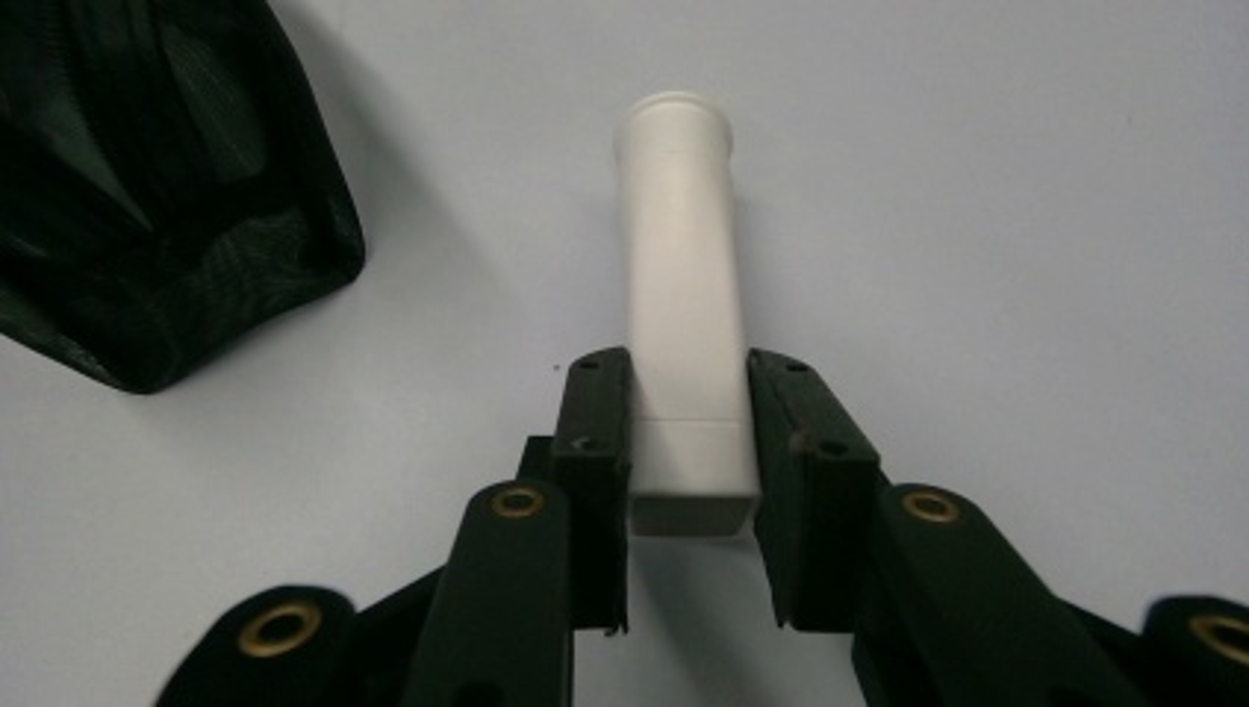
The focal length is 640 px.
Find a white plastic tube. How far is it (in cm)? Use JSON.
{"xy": [696, 478], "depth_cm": 8.1}
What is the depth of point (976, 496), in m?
0.12
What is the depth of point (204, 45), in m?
0.10
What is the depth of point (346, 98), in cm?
17.8
